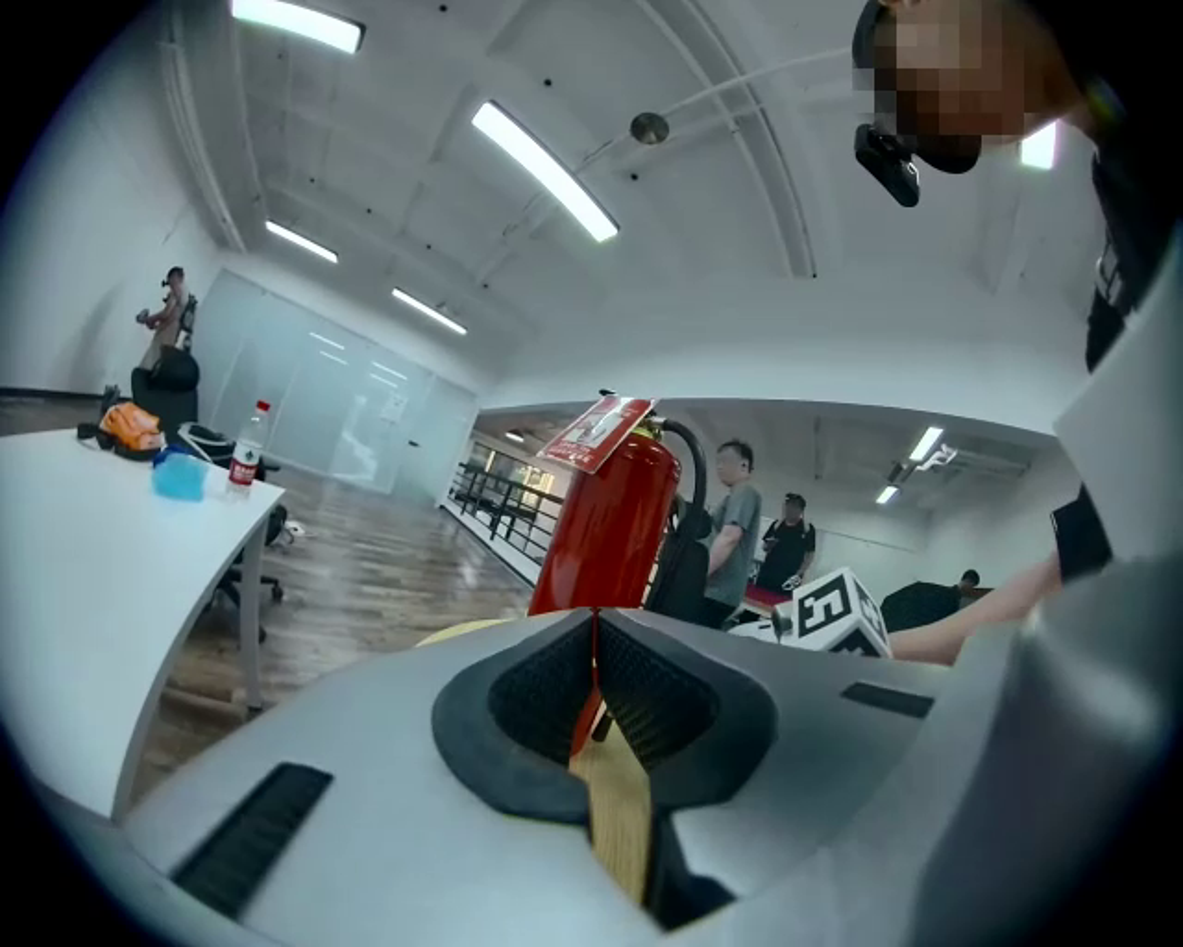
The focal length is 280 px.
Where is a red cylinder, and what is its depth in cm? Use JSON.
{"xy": [605, 541], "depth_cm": 29.6}
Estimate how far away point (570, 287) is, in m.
3.402
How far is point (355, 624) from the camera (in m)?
1.141
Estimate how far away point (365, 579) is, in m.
1.597
